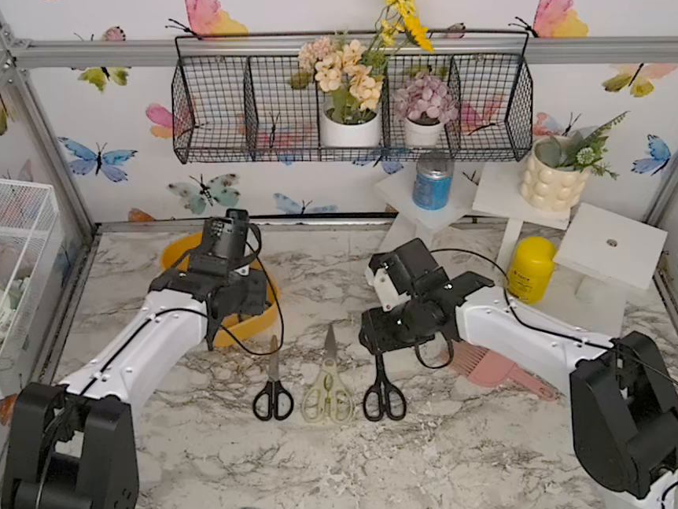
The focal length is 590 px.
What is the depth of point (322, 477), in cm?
90.3
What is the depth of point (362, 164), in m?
1.20
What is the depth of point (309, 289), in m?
1.14
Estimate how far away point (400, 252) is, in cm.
78.1
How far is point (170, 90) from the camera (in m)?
0.90
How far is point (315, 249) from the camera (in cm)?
120.5
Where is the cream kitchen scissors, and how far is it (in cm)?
(329, 395), 98.3 cm
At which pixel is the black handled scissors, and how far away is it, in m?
(275, 399), 0.983 m
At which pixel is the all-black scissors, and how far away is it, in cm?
(381, 400), 98.3 cm
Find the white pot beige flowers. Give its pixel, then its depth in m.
(351, 75), 0.821 m
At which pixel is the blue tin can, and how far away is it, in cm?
(434, 175), 98.5 cm
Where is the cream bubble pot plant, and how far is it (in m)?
(553, 181), 0.891 m
